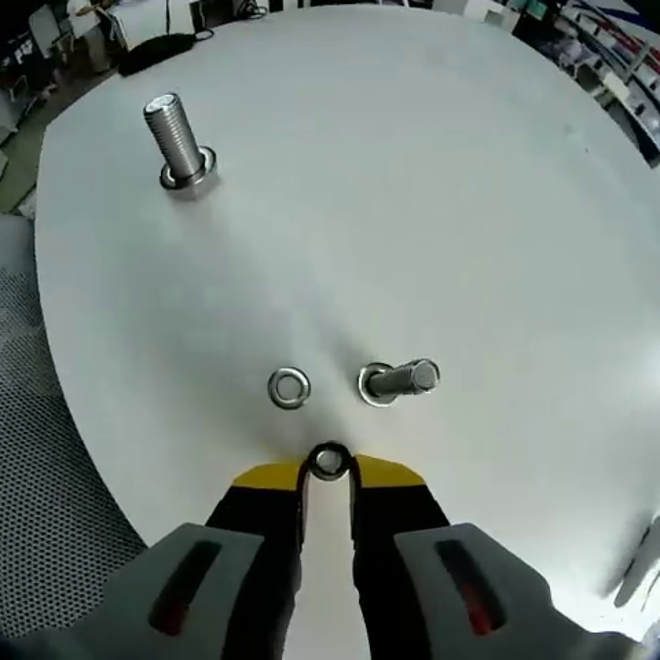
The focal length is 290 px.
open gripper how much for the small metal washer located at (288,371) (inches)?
0.7 in
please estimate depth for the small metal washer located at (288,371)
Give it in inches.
5.1 in
